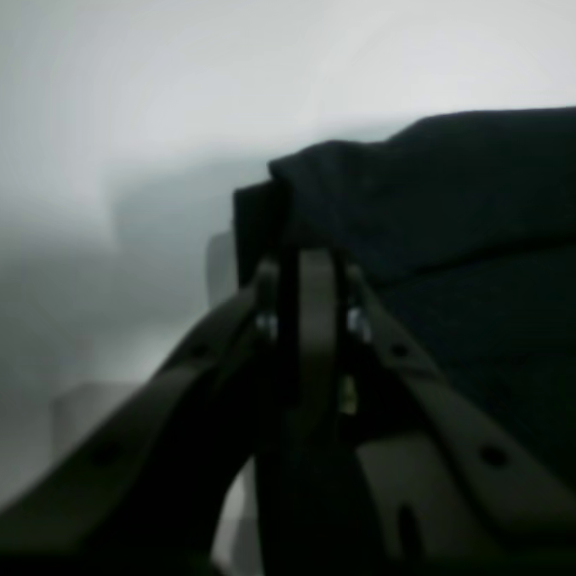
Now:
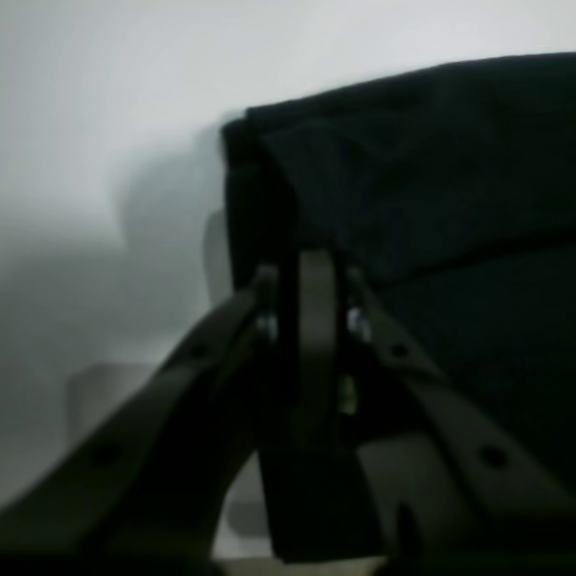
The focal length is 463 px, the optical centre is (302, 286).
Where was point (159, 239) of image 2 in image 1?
[156, 253]
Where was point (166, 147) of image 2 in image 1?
[166, 163]
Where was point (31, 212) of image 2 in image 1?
[27, 222]
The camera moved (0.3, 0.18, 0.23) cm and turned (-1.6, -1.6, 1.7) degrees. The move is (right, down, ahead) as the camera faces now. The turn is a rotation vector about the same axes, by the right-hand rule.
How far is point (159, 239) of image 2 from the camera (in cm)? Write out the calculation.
In image 1: (156, 253)
Lens distortion: small
With the camera's turn undone = (156, 253) rotated by (1.6, 1.6, -1.7) degrees = (169, 244)
Shift in x = 169 - 159 = 10 px
Pixels from centre = 169 - 302 = -133 px
Depth = (focal length * move right - pixels from centre * move ahead) / shift = (463 * 0.3 - (-133) * 0.23) / 10 = (138.9 - (-30.59)) / 10 = 169.49 / 10 = 16.9 cm
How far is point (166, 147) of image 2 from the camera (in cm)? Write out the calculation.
In image 1: (166, 163)
Lens distortion: small
With the camera's turn undone = (166, 163) rotated by (1.6, 1.6, -1.7) degrees = (175, 154)
Shift in x = 175 - 166 = 9 px, too small to triangulate
Estimated depth: about 17.3 cm
